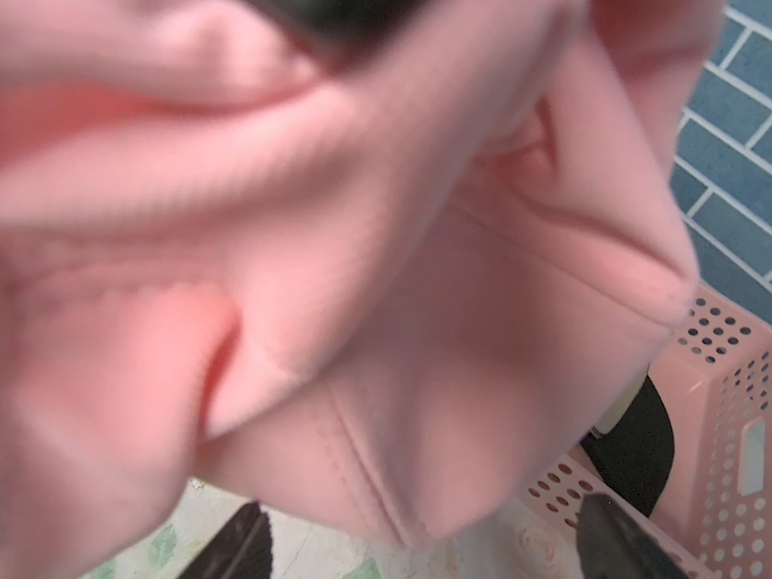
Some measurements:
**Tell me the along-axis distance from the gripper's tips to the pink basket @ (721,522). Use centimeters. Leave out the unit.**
15.2

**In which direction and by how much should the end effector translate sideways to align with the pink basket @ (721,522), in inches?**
9.0 to the right

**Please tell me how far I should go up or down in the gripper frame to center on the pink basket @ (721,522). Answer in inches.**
8.6 down

